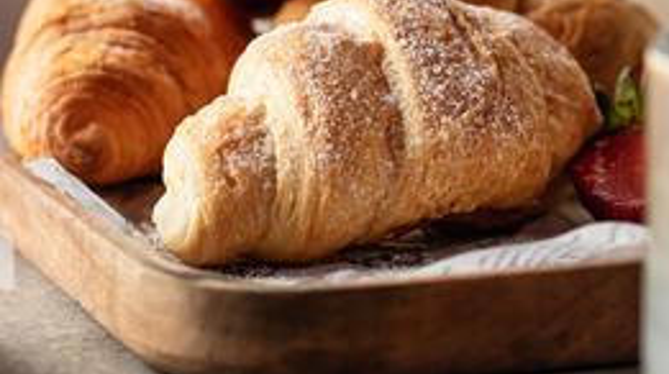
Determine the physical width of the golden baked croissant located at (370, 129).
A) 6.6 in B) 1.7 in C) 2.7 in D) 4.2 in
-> C)
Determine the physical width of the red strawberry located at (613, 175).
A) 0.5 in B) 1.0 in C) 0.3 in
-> B)
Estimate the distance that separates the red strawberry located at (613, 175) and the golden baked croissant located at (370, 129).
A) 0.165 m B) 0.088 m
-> B)
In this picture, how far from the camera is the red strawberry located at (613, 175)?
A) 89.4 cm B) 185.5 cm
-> A)
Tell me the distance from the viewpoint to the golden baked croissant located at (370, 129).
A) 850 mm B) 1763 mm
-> A)
